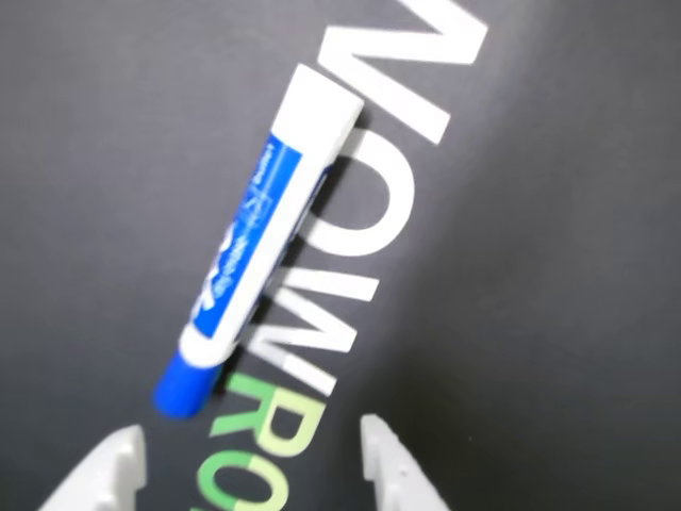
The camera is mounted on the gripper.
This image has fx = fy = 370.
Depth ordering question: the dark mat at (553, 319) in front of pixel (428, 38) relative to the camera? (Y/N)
N

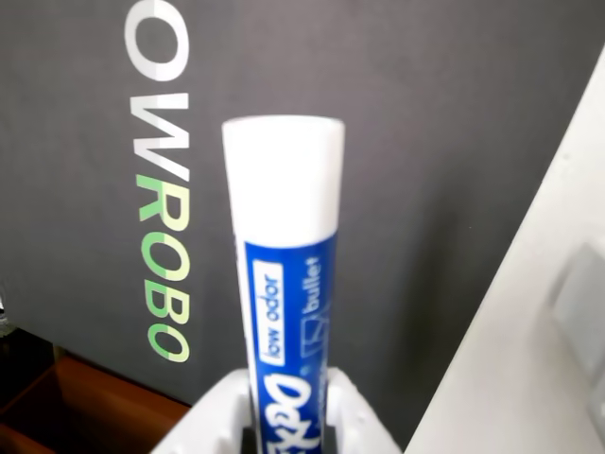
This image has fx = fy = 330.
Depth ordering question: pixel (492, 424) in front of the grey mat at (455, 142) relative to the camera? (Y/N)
N

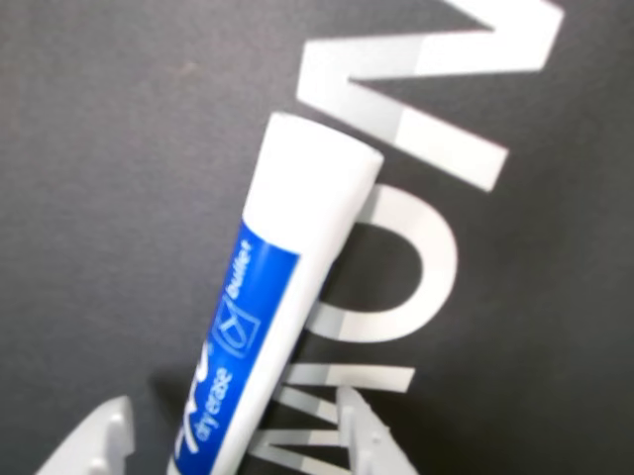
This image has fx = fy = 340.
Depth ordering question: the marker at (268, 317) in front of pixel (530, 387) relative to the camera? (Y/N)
Y

